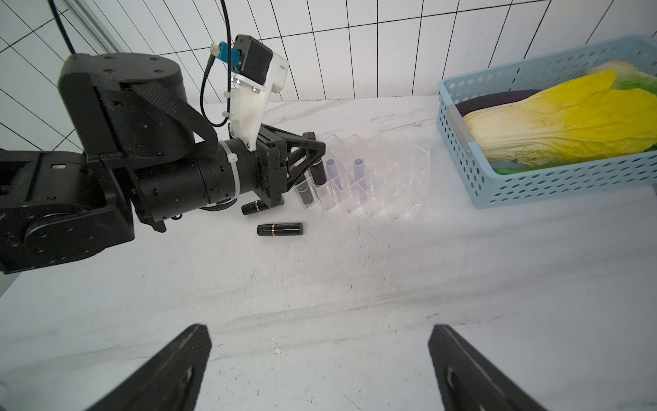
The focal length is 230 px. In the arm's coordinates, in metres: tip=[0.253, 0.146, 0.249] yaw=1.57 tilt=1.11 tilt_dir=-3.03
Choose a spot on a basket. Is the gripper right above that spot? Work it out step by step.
Basket: at (493, 190)
Where the gripper would land: (359, 370)
Error right in the picture ~ 0.199 m
Error up in the picture ~ 0.183 m
Picture right, in the arm's axes = (cos(yaw), sin(yaw)) = (cos(1.57), sin(1.57)) = (0.001, 1.000)
Picture up, in the arm's axes = (-sin(yaw), cos(yaw)) = (-1.000, 0.001)
Move = error right * picture right + error up * picture up = 0.199 * (0.001, 1.000) + 0.183 * (-1.000, 0.001) = (-0.183, 0.199) m
Target = tip + move = (0.253, 0.146) + (-0.183, 0.199) = (0.070, 0.345) m
Distance to move = sqrt((-0.183)**2 + 0.199**2) = 0.270 m
Lined up (within 0.02 m)? 0.270 >= 0.02, so no
